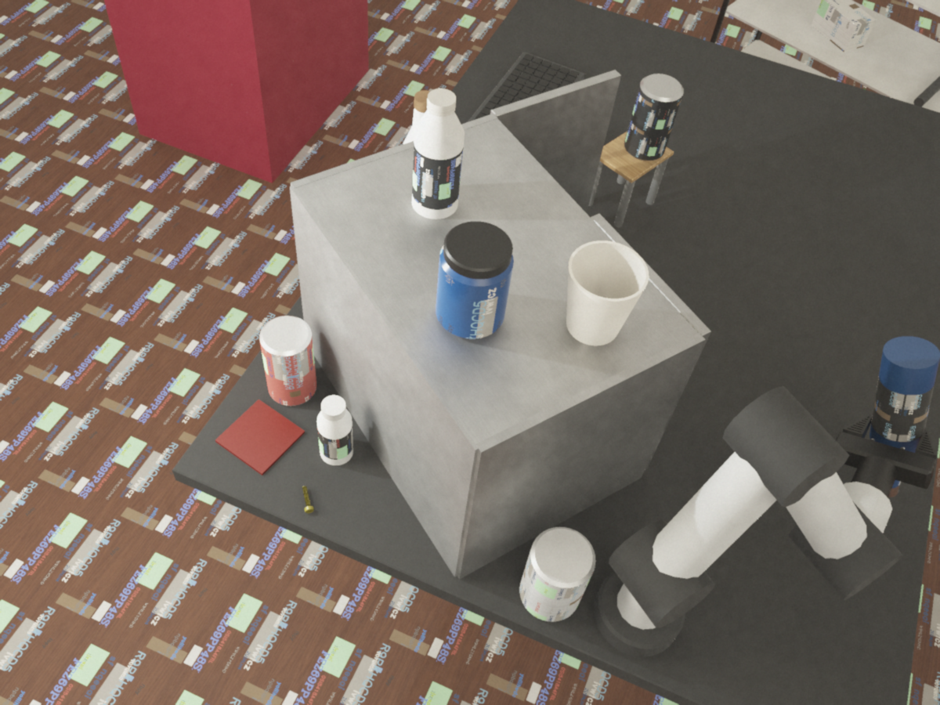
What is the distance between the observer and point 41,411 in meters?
2.029

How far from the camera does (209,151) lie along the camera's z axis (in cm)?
252.6

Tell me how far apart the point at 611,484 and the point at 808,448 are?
0.367 m

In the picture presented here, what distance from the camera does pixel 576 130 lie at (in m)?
1.295

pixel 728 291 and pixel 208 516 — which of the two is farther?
pixel 208 516

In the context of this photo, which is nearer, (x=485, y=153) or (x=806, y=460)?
(x=806, y=460)

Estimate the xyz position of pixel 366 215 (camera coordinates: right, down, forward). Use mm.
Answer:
(-120, -158, 1055)

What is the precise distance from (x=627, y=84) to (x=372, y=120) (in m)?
1.151

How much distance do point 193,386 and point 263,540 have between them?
43.3 centimetres

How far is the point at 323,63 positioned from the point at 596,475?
1806mm

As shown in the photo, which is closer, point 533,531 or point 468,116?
point 533,531

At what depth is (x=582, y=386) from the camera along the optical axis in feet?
3.059

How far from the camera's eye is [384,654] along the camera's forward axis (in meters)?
1.764

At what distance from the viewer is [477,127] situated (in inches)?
45.91

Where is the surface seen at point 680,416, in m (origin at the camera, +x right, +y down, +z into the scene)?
(0.298, 0.090, 1.290)

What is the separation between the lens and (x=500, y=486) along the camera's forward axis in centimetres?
96.8

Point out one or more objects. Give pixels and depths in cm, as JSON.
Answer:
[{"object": "bottle", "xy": [904, 393], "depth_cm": 105.6}, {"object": "can", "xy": [653, 117], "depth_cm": 137.4}]

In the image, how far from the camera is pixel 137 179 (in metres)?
2.489
